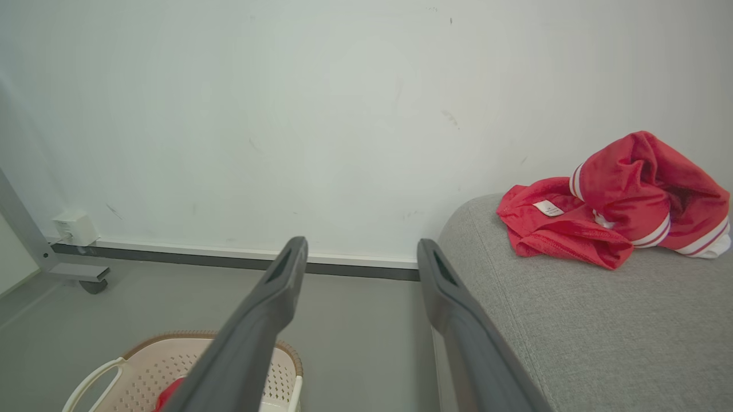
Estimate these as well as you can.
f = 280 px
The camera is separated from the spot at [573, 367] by 8.3 inches.
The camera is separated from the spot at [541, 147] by 22.0 inches.
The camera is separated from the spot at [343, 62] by 20.6 inches.
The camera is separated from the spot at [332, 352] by 23.6 inches.
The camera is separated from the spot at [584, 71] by 18.9 inches.
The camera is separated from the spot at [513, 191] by 16.7 inches.
